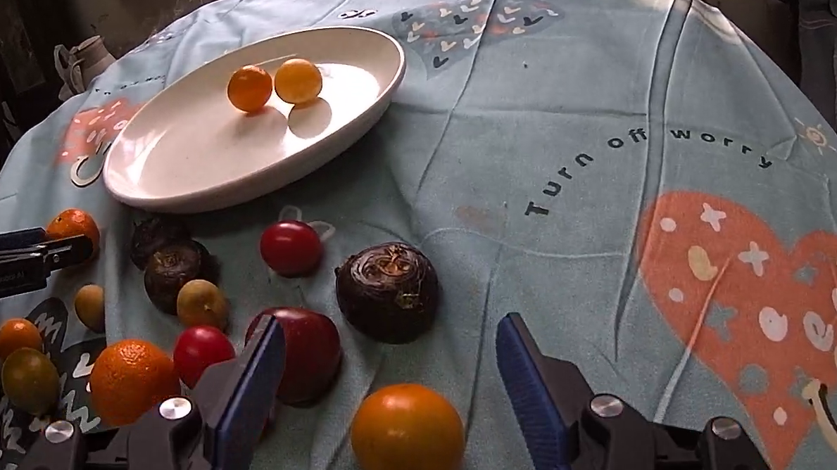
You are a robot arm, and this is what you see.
- Suppose a person claims the dark red fruit seen at (288,244) is farther from the lens than the round orange fruit seen at (405,435). Is that person wrong or right?
= right
- Would the dark red fruit seen at (288,244) need a longer hook than the round orange fruit seen at (405,435) to pull it in to the camera?
= yes
